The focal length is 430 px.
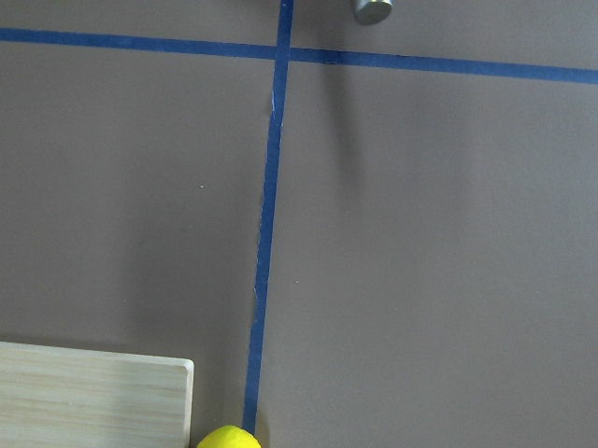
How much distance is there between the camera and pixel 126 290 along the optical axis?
32.9 centimetres

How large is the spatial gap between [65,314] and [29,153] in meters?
0.13

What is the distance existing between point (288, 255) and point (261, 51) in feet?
0.51

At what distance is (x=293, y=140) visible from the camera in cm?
32.5

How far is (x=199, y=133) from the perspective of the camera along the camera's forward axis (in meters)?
0.33

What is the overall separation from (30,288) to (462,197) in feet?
1.10

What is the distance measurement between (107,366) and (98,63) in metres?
0.23

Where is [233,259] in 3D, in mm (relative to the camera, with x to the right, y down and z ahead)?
(-51, 28, 326)

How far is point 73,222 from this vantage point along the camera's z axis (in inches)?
13.04

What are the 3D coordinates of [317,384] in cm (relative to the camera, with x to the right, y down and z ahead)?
(1.3, 12.1, 32.4)

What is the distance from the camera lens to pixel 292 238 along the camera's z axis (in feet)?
1.06

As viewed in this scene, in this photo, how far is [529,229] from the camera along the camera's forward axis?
12.55 inches

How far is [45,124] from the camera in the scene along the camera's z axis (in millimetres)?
332

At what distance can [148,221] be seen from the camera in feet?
1.08

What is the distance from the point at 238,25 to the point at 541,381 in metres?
0.35

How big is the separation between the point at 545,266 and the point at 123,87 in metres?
0.34

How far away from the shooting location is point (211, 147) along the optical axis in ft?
1.07

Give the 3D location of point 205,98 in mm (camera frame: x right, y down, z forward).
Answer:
(-72, -94, 327)
